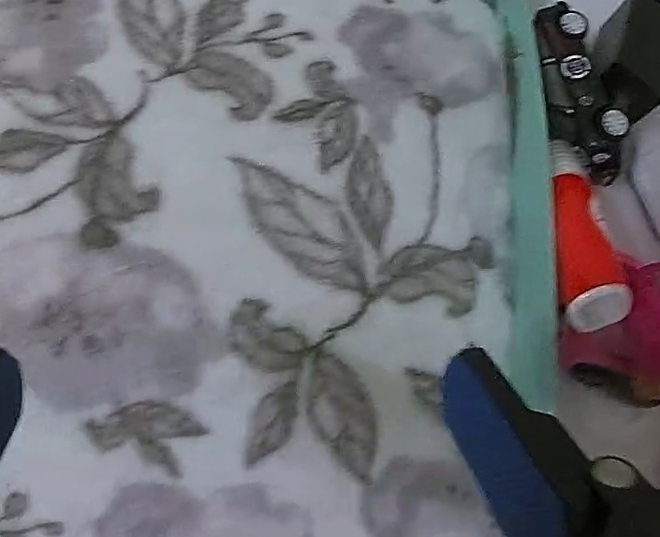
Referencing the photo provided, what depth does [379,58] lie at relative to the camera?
21.4 centimetres

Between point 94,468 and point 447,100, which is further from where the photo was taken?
point 447,100

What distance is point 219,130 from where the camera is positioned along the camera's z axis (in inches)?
7.58

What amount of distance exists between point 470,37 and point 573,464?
194mm

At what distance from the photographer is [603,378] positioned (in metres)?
0.19

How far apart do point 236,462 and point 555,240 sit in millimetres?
120

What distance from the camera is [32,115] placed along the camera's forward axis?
0.586ft

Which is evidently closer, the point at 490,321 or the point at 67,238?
the point at 67,238

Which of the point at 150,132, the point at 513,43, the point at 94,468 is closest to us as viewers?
the point at 94,468

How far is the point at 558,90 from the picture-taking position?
196mm

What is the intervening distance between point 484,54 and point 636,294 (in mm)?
121

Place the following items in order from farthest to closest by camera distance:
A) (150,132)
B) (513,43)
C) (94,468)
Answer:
(513,43), (150,132), (94,468)

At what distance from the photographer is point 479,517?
0.18 m

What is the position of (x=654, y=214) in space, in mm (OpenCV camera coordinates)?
(138, -18, 214)

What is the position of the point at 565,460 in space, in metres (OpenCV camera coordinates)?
(0.038, 0.031, 0.084)

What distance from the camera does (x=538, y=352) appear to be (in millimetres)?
175

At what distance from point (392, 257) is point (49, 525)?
14.2 cm

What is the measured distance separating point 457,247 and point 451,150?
0.123ft

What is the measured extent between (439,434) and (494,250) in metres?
0.07

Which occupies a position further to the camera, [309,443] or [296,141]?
[296,141]

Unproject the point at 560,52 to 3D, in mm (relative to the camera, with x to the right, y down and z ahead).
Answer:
(91, -78, 197)

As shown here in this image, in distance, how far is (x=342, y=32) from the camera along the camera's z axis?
0.700ft

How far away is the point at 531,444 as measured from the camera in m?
0.09
